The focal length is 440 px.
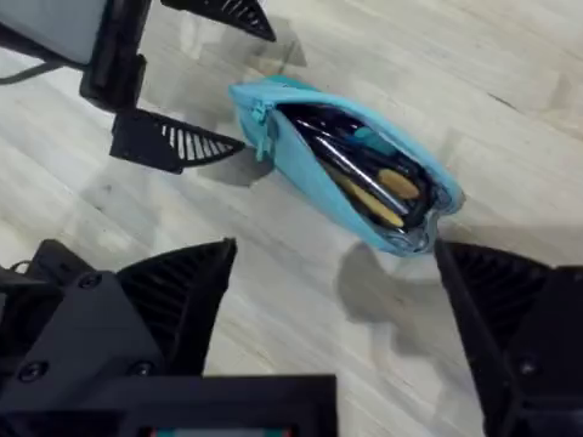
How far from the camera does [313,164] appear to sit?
1.220ft

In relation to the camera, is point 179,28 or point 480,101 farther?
point 179,28

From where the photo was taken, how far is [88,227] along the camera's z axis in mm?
539

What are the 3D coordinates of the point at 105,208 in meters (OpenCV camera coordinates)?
(-0.213, -0.012, 0.532)

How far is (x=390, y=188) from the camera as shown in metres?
0.396

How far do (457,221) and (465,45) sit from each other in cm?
16.9

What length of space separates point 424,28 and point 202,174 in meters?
0.275

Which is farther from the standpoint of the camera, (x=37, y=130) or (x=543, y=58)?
(x=37, y=130)

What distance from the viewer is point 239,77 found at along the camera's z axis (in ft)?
1.589

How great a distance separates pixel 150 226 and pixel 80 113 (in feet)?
0.540

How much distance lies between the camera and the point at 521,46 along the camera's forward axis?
0.394 m

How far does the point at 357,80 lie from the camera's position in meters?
0.443

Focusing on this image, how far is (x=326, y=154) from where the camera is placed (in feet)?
1.335

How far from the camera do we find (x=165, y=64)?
1.684 ft

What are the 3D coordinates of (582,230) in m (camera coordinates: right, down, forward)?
(0.258, 0.010, 0.373)

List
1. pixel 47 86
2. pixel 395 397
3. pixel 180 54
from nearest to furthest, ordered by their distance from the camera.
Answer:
pixel 395 397 → pixel 180 54 → pixel 47 86

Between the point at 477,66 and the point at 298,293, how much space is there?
28.3cm

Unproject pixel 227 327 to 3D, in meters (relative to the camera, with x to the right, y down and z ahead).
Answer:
(-0.067, 0.115, 0.480)

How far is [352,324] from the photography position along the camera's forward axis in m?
0.438

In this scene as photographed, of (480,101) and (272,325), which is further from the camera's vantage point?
(272,325)

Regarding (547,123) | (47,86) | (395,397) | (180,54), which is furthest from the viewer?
(47,86)

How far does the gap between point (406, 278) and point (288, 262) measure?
0.121 m

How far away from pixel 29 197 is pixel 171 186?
19.3 cm
